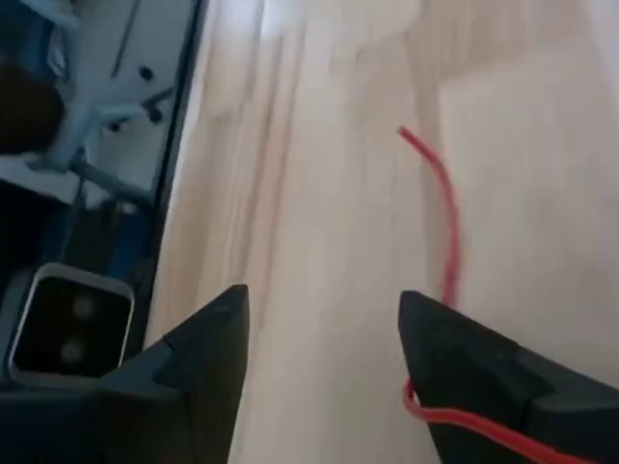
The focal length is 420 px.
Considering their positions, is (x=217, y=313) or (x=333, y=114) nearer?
(x=217, y=313)

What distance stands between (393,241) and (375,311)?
20mm

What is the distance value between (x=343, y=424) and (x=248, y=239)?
74mm

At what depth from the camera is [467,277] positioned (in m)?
0.107

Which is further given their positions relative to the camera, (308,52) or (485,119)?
(308,52)

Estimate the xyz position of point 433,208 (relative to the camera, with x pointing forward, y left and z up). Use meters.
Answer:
(0.119, -0.035, 0.007)

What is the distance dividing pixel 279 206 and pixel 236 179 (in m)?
0.030

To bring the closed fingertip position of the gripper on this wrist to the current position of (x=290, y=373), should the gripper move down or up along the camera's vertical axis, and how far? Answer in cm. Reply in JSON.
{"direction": "down", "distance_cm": 2.4}

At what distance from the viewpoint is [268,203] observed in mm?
159

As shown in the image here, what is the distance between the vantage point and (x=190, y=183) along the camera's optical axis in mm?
195

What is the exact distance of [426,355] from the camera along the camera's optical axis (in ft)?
0.297

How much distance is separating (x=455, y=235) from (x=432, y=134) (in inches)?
1.25

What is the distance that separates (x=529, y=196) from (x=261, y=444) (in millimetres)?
103

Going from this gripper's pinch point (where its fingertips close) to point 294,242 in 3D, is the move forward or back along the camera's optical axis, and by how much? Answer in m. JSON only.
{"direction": "forward", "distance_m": 0.034}

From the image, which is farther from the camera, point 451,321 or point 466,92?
point 466,92

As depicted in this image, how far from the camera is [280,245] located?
147mm

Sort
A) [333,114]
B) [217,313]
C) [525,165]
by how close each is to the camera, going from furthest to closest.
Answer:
[333,114] → [525,165] → [217,313]

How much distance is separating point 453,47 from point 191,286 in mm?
130

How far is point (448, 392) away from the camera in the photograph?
8.2 centimetres

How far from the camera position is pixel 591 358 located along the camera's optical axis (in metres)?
0.087

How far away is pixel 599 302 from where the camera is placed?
0.089m

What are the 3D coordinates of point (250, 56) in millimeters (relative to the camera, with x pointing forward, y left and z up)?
(196, 28, 83)

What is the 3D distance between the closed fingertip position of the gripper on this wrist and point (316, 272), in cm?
2.6

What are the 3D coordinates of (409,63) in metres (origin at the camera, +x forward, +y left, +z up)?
(0.138, -0.032, 0.055)

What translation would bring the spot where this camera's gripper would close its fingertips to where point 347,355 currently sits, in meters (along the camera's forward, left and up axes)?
(0.010, -0.006, -0.016)

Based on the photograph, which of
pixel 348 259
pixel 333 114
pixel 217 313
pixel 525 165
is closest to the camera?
pixel 217 313

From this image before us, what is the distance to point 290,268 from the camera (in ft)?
0.462
